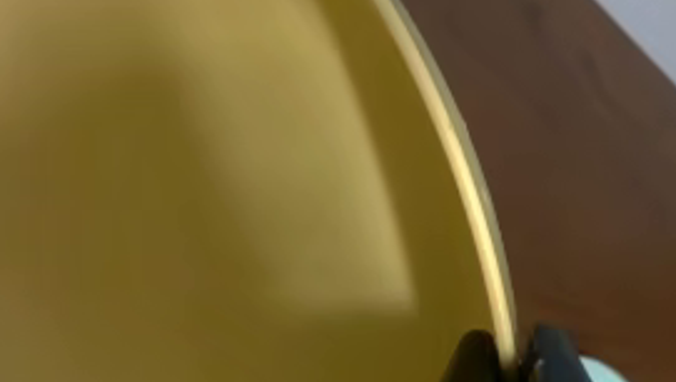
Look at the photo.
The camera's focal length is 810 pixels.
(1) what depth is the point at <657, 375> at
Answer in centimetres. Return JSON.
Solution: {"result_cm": 59.9}
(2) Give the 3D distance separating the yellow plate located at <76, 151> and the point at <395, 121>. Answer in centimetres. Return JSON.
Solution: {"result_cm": 5.7}
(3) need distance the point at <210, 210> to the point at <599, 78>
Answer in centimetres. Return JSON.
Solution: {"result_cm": 61.0}
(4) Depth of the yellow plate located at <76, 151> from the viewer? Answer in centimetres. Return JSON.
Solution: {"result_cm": 13.6}
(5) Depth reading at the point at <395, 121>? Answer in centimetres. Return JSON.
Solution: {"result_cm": 10.3}
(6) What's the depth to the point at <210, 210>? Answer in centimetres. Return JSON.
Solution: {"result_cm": 12.5}
